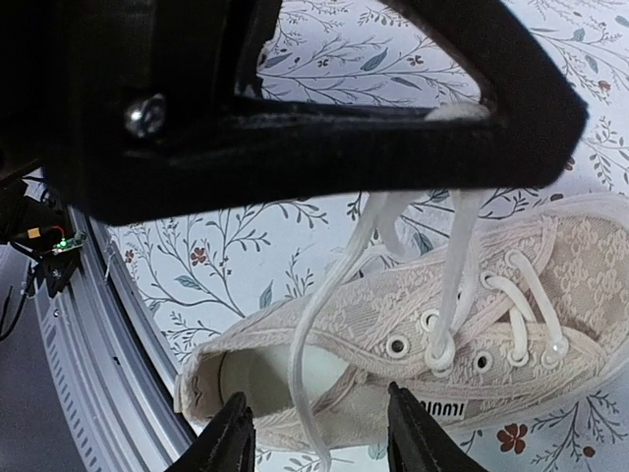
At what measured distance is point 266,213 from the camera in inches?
9.50

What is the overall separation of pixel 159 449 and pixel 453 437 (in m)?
0.206

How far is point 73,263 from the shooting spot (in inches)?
12.46

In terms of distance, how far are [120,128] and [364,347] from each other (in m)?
0.106

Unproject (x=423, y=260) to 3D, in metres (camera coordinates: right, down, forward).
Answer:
(0.046, 0.011, 0.139)

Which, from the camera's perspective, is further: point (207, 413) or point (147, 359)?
point (147, 359)

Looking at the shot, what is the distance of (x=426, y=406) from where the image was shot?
0.111m

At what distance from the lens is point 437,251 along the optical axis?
5.53 inches

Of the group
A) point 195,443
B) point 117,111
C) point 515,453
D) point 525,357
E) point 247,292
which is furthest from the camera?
point 247,292

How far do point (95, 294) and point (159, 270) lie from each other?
100mm

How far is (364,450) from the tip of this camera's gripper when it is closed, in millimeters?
96

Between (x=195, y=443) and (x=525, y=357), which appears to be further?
(x=525, y=357)

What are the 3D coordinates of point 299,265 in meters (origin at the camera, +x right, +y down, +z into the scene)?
(-0.011, 0.021, 0.216)

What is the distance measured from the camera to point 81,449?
22.2 centimetres

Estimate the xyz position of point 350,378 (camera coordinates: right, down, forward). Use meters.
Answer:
(0.013, 0.054, 0.117)

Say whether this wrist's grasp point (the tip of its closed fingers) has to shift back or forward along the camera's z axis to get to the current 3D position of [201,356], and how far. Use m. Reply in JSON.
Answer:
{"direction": "forward", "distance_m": 0.027}

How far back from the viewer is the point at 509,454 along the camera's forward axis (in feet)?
0.419

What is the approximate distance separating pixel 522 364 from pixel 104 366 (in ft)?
1.031

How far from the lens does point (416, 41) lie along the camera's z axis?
0.257 meters

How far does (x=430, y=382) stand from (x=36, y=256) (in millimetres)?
464

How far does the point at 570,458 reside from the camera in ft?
0.369

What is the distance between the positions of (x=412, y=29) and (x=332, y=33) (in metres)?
0.083

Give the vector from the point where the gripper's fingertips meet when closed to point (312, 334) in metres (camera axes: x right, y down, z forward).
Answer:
(-0.003, -0.014, 0.029)

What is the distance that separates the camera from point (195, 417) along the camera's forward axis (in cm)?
11.0

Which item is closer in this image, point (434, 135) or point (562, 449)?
point (434, 135)

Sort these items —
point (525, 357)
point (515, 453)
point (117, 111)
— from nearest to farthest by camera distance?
point (117, 111) < point (525, 357) < point (515, 453)

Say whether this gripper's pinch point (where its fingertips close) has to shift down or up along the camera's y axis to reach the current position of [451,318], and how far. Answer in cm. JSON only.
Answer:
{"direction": "up", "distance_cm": 2.2}
